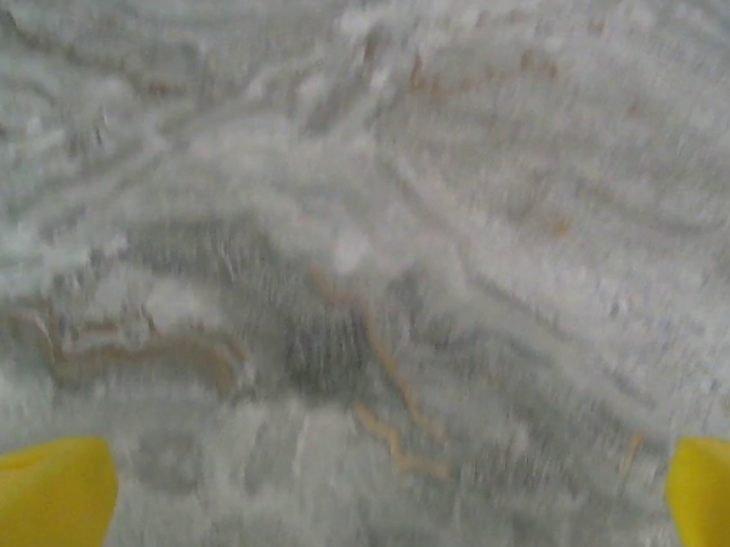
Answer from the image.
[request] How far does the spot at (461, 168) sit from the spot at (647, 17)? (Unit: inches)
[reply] 4.5 in.
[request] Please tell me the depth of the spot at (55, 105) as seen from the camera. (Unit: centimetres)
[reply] 20.5 cm.
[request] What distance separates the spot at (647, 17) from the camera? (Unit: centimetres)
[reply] 22.4 cm.
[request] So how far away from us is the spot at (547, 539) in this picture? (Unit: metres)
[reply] 0.136 m.
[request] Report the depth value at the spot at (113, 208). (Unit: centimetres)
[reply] 18.3 cm.
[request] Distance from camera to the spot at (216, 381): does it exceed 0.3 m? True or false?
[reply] False.
